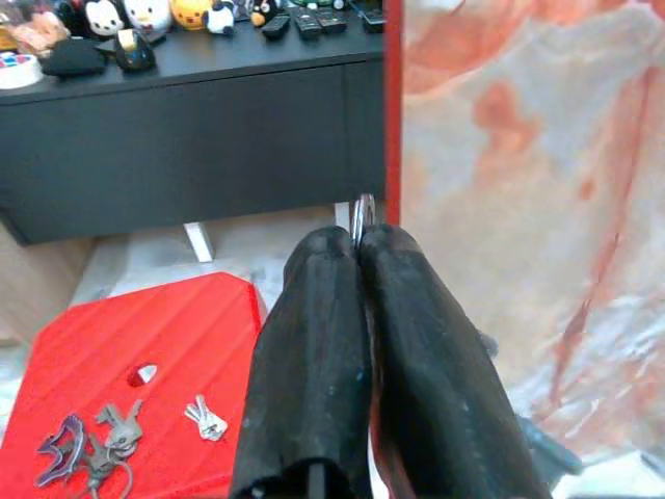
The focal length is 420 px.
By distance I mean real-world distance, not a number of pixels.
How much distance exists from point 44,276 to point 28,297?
0.250 ft

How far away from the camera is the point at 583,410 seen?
1.309ft

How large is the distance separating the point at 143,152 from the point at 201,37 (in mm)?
293

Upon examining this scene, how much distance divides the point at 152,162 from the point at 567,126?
0.848m

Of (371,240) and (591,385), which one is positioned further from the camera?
(591,385)

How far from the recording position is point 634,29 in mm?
182

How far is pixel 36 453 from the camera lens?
37.0cm

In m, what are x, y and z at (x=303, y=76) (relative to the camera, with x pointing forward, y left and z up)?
(0.818, 0.053, 0.328)

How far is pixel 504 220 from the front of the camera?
0.730ft

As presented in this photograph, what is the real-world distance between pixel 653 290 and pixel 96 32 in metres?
1.140

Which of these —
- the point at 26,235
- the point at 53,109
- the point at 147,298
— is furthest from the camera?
the point at 26,235

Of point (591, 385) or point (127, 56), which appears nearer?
point (591, 385)

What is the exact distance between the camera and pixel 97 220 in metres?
0.953

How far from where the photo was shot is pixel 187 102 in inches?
32.18

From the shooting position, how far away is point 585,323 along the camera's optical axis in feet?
1.011

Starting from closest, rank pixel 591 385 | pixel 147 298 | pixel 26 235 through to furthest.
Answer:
pixel 591 385 < pixel 147 298 < pixel 26 235

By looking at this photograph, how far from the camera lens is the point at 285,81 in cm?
81.9

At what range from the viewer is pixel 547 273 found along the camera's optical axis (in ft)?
0.852

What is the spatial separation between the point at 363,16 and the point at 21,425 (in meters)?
0.940

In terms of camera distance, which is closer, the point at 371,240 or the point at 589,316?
the point at 371,240

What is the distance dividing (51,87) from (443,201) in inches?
33.83

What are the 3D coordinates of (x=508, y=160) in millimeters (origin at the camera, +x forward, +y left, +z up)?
(194, -82, 39)

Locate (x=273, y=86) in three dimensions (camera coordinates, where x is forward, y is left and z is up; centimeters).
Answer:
(82.1, 11.2, 30.9)
